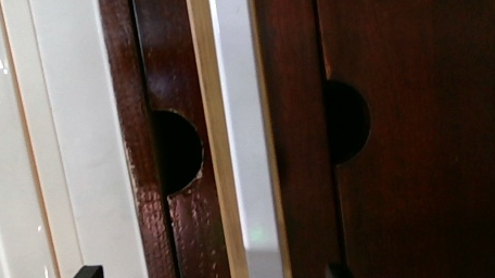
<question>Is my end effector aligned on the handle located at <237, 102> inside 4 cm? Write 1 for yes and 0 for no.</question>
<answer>0</answer>
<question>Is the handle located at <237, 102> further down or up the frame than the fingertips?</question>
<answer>up</answer>
